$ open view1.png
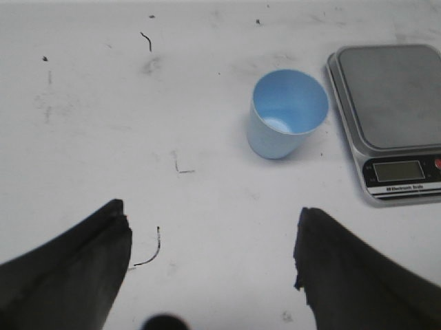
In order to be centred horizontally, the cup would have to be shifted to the left.
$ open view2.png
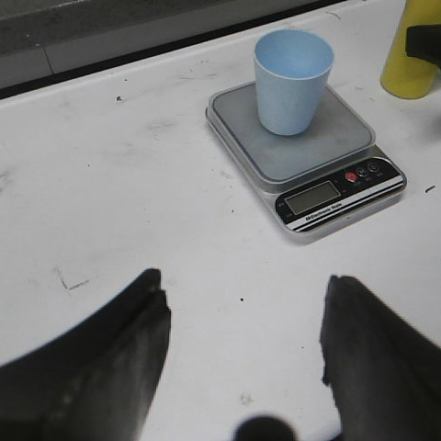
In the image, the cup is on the right.
